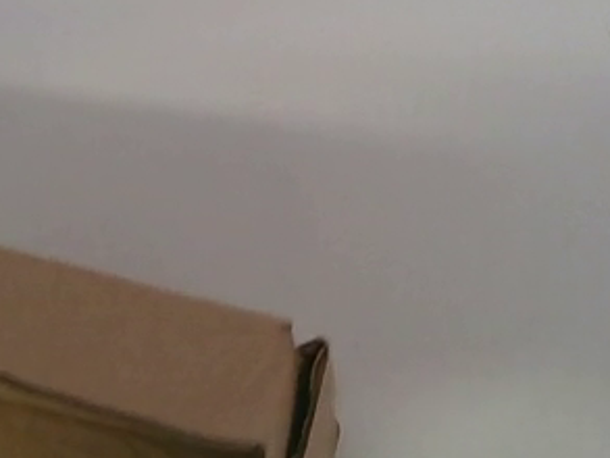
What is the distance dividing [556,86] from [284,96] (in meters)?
0.086

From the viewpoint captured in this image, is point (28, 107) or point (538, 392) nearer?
point (538, 392)

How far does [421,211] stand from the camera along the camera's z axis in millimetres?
255

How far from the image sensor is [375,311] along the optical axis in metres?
0.246

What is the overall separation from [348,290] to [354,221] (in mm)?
22

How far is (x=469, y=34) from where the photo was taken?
0.272 metres

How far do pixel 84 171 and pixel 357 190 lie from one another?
9.0 cm

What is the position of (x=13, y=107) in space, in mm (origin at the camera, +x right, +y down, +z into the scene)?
(-102, -43, 276)

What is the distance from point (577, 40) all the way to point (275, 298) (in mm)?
127

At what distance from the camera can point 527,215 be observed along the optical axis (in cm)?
25.2

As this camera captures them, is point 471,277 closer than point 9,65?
Yes

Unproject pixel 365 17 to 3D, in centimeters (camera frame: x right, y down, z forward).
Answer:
(2.0, -7.1, 27.6)

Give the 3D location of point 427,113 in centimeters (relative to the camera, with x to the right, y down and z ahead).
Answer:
(3.9, -3.7, 26.4)

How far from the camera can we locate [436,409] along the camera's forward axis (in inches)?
9.31

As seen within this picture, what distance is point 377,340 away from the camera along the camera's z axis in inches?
9.59

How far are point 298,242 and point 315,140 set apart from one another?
0.035 metres

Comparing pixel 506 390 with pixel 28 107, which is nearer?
pixel 506 390

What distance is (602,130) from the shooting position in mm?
259

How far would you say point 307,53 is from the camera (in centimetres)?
27.4

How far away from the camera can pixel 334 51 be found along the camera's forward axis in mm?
273

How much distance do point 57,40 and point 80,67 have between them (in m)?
0.015
